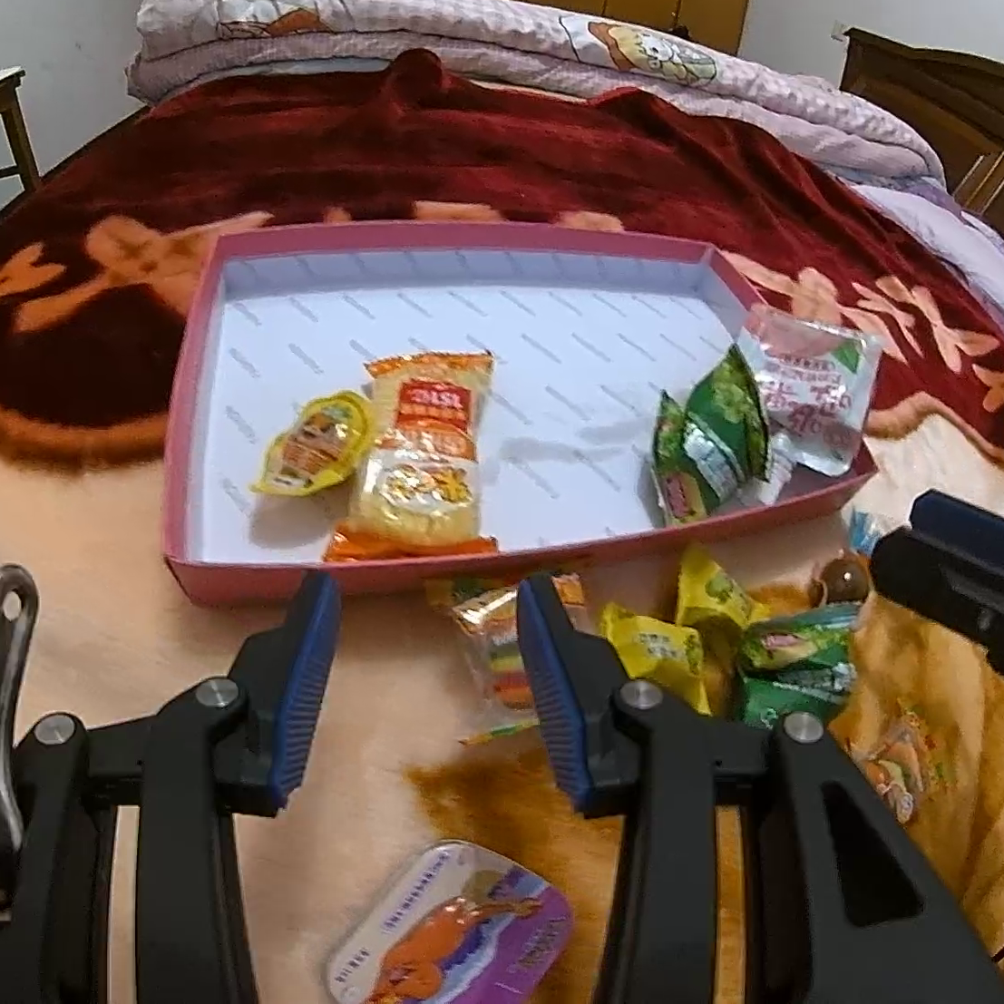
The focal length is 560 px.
(1) I need the actual distance from the orange cracker pack near (424,460) to the pink tray near (193,388), not the on-screen one. [cm] Number only.
Solution: 9
(2) How long do you think the little yellow jelly cup near (316,443) is (cm)? Number only.
Solution: 4
(3) depth from camera for the little yellow jelly cup near (316,443)
[cm] Number only.
Solution: 18
